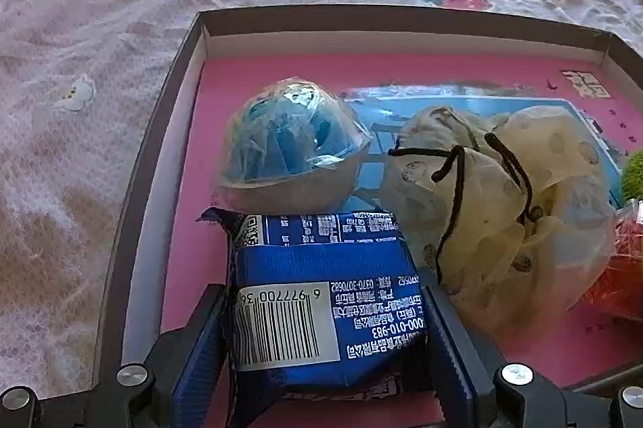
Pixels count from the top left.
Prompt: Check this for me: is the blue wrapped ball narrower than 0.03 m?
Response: No

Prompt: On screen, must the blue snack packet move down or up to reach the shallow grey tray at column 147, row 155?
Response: Up

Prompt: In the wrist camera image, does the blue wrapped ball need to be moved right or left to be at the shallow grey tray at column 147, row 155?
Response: Left

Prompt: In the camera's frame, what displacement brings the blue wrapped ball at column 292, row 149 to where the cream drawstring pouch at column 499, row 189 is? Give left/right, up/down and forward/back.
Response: 0.062 m right / 0.012 m down / 0.001 m forward

